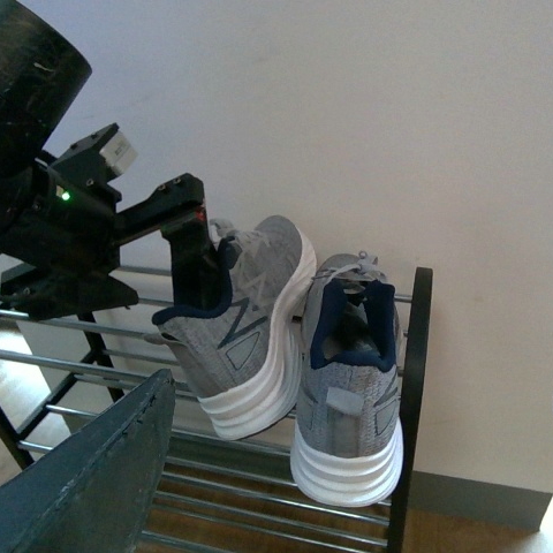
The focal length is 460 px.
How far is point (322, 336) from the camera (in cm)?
32.9
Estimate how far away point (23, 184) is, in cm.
24.4
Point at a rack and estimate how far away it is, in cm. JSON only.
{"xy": [262, 515], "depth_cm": 84.3}
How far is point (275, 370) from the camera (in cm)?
33.9
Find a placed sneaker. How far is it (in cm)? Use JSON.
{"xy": [236, 350], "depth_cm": 32.3}
